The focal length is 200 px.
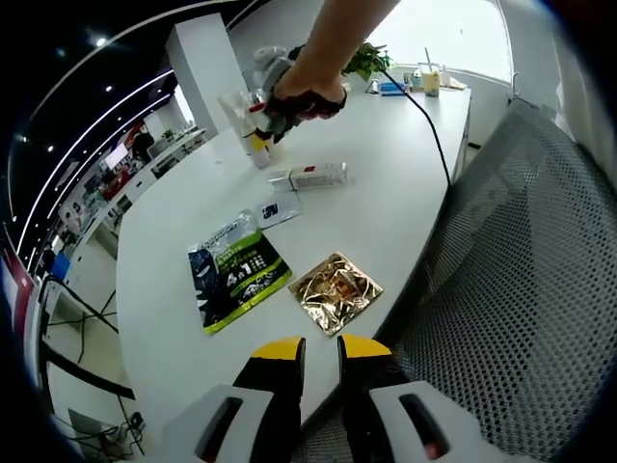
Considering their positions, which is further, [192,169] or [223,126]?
[223,126]

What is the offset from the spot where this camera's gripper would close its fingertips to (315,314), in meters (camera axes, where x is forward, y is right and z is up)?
(0.042, 0.001, -0.010)

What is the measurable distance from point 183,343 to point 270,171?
33.0 centimetres

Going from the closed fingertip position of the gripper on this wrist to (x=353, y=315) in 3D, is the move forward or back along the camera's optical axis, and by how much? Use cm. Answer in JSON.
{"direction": "forward", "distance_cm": 3.3}

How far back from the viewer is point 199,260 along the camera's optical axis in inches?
9.81

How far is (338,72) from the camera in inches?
7.36

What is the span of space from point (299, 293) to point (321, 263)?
0.04 meters

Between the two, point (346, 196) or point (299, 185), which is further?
point (299, 185)

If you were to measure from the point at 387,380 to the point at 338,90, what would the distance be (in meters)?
0.29

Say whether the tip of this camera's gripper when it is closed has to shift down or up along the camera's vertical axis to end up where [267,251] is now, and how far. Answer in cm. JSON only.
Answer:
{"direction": "up", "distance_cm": 4.2}

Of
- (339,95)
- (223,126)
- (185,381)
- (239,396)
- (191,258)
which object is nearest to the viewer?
(239,396)

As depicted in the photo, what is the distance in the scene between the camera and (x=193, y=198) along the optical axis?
408 millimetres

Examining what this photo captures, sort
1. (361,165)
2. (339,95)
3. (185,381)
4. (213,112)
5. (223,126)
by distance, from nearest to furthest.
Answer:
1. (185,381)
2. (339,95)
3. (361,165)
4. (213,112)
5. (223,126)

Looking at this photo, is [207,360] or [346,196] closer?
[207,360]

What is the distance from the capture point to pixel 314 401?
117 millimetres

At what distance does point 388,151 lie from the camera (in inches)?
12.74

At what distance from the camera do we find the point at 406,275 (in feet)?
0.56

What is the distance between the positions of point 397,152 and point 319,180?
6.28 inches

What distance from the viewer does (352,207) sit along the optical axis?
0.24 meters

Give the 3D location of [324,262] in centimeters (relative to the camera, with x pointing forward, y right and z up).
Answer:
(20.0, 0.6, -1.8)

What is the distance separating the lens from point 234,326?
17.4cm

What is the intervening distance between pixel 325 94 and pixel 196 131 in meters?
2.77

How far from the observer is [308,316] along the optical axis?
167 millimetres

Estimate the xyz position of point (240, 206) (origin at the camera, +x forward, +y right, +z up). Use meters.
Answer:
(0.312, -0.127, 0.061)

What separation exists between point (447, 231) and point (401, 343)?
12.6 centimetres

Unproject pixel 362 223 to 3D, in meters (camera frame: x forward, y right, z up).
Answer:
(0.223, 0.050, 0.023)

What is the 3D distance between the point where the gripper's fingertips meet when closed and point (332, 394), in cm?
6.2
